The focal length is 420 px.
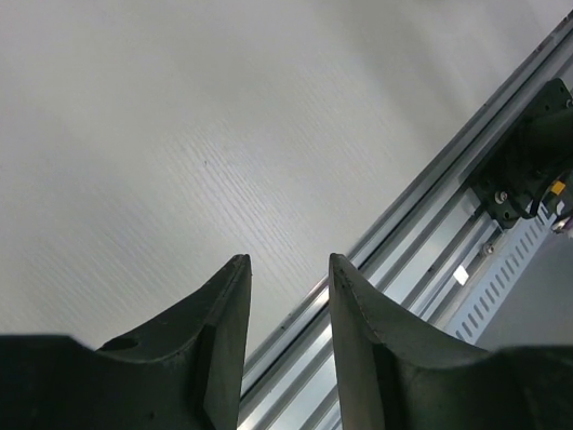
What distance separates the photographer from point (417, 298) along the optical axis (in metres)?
0.374

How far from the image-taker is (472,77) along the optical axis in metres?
0.431

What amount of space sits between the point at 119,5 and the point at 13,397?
0.306 meters

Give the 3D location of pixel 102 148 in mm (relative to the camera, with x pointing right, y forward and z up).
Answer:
(-118, 268, 42)

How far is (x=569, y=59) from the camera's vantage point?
0.512 metres

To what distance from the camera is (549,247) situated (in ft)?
1.505

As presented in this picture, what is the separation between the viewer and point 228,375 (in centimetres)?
9.6

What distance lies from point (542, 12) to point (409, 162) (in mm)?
296

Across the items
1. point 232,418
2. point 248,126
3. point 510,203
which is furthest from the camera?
point 510,203

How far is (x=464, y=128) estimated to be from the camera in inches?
16.54

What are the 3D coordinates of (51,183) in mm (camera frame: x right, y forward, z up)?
(-143, 254, 19)

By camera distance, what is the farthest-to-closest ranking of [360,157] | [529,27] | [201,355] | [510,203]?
[529,27], [510,203], [360,157], [201,355]

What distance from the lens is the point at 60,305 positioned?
251 mm

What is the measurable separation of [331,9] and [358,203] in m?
0.168

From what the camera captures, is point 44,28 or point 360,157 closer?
point 44,28

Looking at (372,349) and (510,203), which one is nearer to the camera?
(372,349)

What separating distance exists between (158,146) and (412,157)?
0.226 metres

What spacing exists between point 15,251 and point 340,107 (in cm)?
25.6

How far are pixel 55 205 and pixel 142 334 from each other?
0.210 m

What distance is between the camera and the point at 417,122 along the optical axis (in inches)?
15.41

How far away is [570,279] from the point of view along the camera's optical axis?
470mm

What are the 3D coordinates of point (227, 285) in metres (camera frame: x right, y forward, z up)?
(-0.015, 0.111, -0.019)

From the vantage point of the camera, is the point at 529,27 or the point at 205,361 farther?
the point at 529,27
